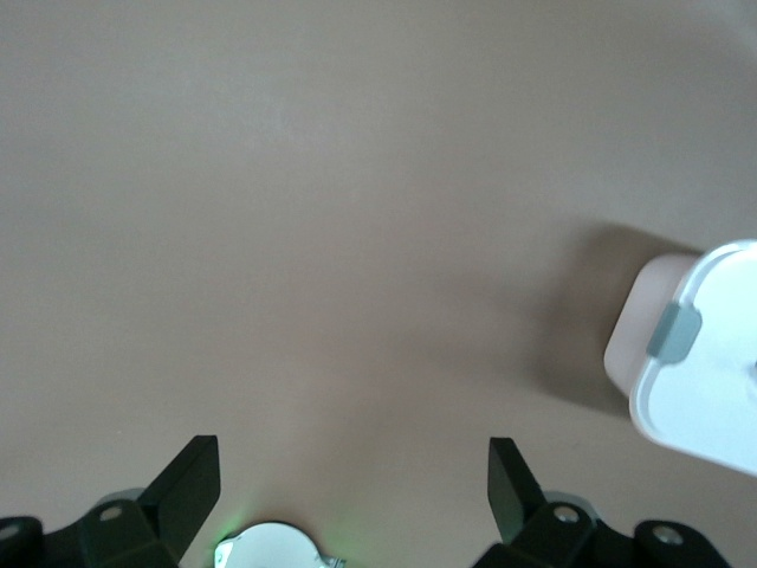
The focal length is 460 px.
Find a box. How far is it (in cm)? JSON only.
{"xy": [697, 355], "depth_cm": 49.3}
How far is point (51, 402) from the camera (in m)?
0.684
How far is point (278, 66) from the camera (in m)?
0.581
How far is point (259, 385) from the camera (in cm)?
67.2
